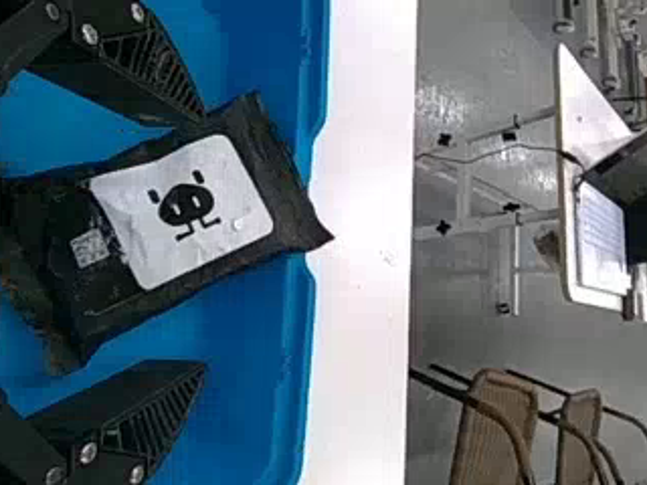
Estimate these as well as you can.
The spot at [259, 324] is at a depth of 24.5 cm.
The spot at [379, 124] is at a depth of 40.6 cm.
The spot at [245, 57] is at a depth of 28.8 cm.
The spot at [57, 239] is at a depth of 19.7 cm.
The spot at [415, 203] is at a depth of 169.7 cm.
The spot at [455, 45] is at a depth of 204.1 cm.
